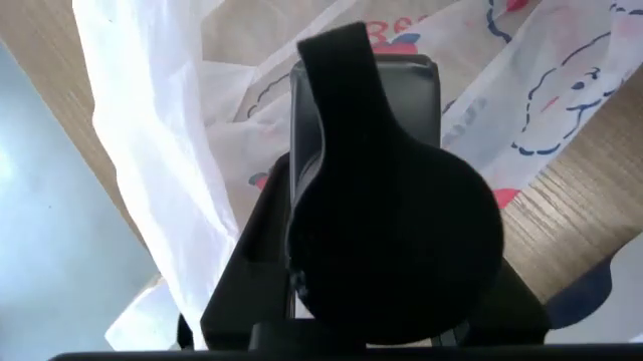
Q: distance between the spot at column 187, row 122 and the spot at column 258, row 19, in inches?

5.1 inches

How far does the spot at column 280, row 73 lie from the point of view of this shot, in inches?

8.5 inches

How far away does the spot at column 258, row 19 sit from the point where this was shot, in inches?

8.7 inches

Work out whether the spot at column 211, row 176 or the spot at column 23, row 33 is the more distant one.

the spot at column 23, row 33

